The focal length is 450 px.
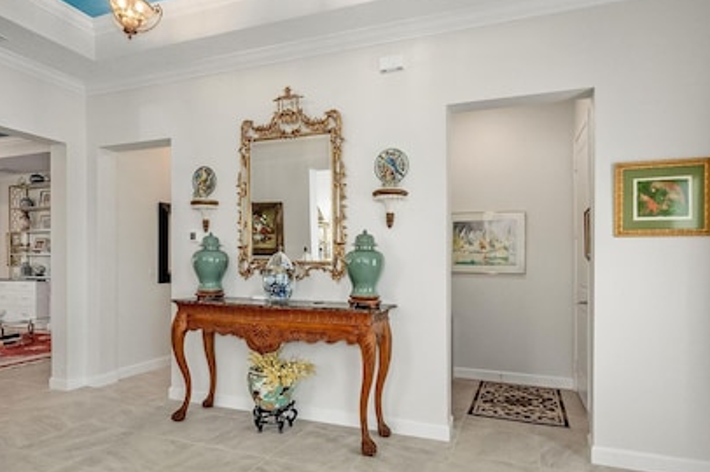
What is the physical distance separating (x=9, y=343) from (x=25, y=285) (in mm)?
1665

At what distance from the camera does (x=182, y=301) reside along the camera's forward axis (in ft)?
11.4

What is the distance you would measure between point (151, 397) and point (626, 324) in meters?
3.87

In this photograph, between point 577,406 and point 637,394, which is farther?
point 577,406

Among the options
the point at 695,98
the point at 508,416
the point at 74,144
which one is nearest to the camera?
the point at 695,98

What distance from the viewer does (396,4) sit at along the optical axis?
3067mm

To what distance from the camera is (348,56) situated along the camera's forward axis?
11.5 ft

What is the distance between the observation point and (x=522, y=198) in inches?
184

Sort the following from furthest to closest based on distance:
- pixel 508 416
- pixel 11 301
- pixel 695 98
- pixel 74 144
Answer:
pixel 11 301
pixel 74 144
pixel 508 416
pixel 695 98

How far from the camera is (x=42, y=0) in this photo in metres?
3.46

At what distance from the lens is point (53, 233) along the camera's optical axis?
4465mm

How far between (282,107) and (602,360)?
292cm

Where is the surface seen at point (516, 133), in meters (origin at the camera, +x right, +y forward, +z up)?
(1.64, 4.72, 1.03)

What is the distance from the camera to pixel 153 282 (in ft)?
17.2

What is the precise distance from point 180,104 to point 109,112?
2.93ft

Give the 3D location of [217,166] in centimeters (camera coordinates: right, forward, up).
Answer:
(-118, 386, 58)

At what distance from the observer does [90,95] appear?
4.47 m

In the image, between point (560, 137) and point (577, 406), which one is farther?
point (560, 137)

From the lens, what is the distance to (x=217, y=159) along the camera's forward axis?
12.7 ft

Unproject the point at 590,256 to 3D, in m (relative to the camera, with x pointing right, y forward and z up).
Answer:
(1.66, 3.22, -0.15)

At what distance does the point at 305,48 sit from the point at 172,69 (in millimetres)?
1305

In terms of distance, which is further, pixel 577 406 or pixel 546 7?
pixel 577 406

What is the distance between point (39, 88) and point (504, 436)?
16.0ft
